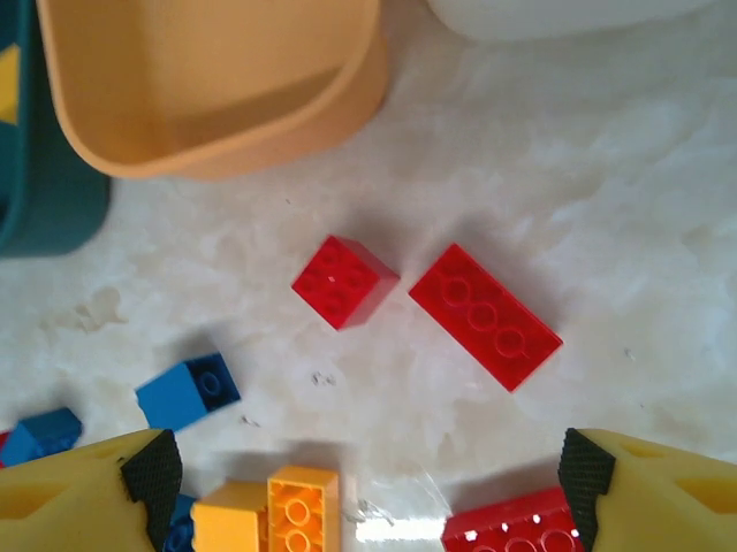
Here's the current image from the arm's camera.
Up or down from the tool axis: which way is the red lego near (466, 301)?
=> down
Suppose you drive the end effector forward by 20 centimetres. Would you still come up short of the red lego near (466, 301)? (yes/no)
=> no
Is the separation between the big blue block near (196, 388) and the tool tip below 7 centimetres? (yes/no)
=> no
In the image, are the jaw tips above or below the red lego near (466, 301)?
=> below
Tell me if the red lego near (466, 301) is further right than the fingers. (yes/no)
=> yes
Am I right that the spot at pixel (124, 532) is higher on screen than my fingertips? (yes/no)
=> no
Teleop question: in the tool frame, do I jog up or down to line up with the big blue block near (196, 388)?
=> down
